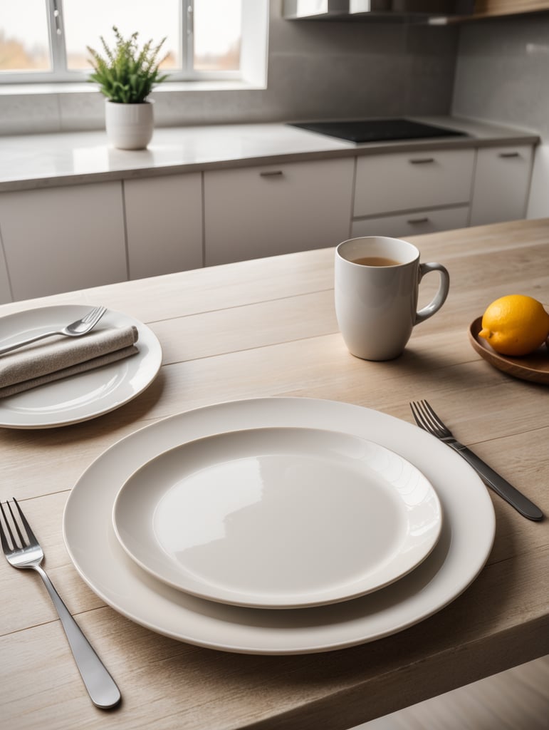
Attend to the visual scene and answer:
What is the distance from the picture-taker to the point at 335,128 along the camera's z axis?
2785mm

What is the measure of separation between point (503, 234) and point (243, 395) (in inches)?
32.5

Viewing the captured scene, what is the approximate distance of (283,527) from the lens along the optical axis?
0.55 metres

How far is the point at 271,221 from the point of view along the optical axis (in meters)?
2.40

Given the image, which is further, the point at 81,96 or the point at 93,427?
the point at 81,96

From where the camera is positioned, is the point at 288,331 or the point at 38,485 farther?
the point at 288,331

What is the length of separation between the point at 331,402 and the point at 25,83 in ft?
8.24

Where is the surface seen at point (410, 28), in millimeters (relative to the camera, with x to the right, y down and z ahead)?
(631, -1561, 3117)

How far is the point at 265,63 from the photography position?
2898 millimetres

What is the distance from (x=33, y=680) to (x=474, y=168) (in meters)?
2.70

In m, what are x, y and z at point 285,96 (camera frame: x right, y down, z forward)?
(0.05, -1.19, 2.99)

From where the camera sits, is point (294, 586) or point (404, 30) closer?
point (294, 586)

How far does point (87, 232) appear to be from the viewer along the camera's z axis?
80.7 inches

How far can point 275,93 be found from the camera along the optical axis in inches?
117

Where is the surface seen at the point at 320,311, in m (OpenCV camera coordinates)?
(0.07, -0.08, 1.02)

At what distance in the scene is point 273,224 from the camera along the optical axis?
241 cm

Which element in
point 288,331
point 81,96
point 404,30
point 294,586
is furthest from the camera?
point 404,30

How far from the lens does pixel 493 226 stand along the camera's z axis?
1.41 m

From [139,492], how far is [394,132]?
242cm

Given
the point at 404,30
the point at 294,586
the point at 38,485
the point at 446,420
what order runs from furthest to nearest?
the point at 404,30 → the point at 446,420 → the point at 38,485 → the point at 294,586

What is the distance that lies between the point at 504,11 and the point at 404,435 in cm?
253

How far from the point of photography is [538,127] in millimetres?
2859

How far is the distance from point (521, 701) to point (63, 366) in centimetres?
100
